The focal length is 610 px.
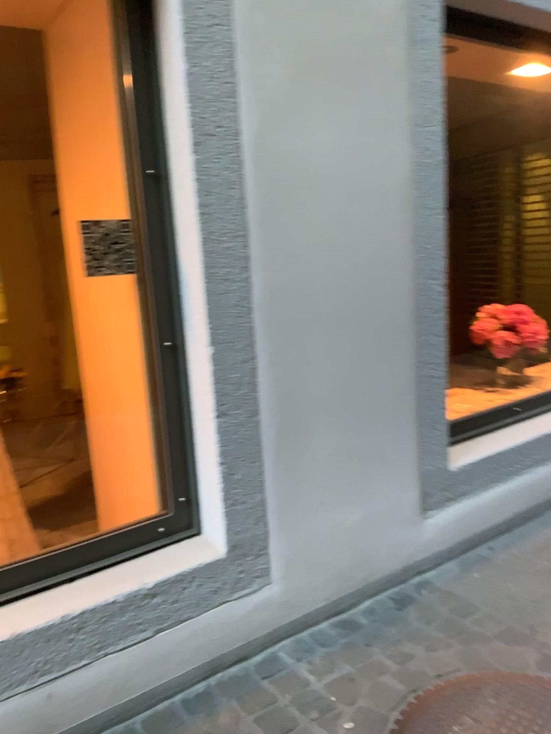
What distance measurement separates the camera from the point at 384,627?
1963 mm

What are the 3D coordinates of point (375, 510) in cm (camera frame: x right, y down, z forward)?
(35, 52, 211)

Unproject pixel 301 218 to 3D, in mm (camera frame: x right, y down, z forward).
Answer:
(79, -415, 1801)

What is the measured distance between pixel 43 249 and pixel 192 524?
132 inches

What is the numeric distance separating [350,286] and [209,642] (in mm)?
1142

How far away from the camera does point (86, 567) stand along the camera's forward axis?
1687 mm

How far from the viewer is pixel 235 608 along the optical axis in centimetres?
182

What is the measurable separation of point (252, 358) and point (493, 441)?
1345 millimetres

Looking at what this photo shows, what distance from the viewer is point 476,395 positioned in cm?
288

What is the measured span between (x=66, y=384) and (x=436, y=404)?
3315mm

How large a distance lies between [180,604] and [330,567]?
539 millimetres

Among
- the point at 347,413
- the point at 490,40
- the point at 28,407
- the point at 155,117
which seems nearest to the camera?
the point at 155,117

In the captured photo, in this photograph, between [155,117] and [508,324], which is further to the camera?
[508,324]

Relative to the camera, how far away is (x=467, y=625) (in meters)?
1.96

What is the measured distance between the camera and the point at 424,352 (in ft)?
7.05

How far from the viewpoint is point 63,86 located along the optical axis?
14.3 ft

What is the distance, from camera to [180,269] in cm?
169

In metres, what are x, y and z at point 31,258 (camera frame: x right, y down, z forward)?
(-1.78, -0.74, 4.50)

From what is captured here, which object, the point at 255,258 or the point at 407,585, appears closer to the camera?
the point at 255,258

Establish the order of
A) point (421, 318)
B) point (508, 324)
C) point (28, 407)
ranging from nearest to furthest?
point (421, 318) < point (508, 324) < point (28, 407)

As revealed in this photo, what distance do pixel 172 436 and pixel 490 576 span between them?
130 centimetres

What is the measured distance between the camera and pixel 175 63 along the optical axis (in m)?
1.55

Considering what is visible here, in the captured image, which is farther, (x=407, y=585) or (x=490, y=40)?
(x=490, y=40)
